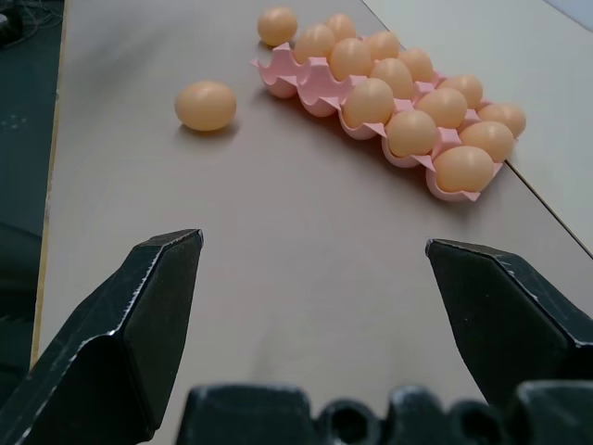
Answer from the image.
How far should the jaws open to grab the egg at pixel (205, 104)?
~47 mm
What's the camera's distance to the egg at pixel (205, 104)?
~278 mm
